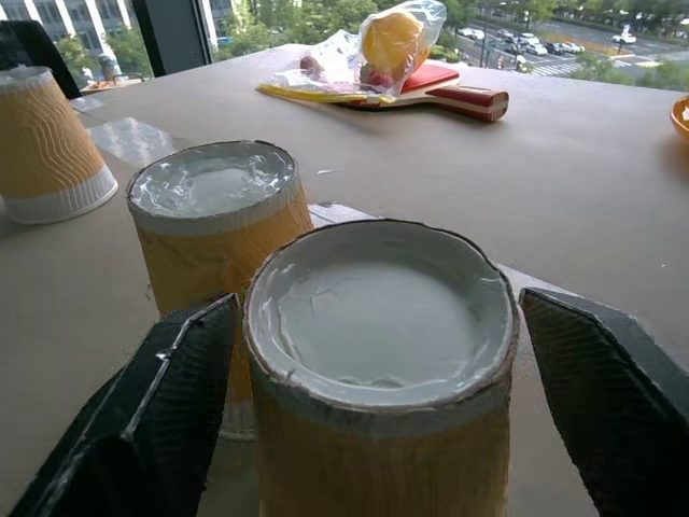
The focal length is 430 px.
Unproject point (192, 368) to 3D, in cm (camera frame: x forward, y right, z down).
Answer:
(7.4, -2.5, 1.9)

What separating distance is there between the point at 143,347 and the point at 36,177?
28.3 centimetres

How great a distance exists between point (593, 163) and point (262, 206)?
299mm

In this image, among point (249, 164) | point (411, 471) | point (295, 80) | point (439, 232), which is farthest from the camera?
point (295, 80)

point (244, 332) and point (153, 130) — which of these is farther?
point (153, 130)

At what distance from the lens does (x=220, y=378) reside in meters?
0.088

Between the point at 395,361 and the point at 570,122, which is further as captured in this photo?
the point at 570,122

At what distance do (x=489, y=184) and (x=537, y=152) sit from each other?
0.263 ft

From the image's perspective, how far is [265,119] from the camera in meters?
0.463

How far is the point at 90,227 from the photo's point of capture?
0.284 meters

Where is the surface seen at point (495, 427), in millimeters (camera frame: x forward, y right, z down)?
(76, 28, 30)

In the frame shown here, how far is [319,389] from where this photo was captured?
71mm

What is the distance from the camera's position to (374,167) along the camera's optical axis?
1.107ft

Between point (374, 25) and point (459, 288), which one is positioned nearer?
point (459, 288)

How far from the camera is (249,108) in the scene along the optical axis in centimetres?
49.7

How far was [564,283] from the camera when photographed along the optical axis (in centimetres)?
20.7

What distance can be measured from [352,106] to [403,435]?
455mm

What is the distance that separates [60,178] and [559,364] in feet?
1.043

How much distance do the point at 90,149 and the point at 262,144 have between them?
0.217 m

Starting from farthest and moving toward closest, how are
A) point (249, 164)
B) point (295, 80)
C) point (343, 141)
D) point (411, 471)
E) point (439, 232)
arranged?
1. point (295, 80)
2. point (343, 141)
3. point (249, 164)
4. point (439, 232)
5. point (411, 471)

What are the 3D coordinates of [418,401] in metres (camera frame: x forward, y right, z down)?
(0.068, 0.013, 0.023)

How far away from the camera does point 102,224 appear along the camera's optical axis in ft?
0.944

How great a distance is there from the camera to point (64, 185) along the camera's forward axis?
28.9 centimetres
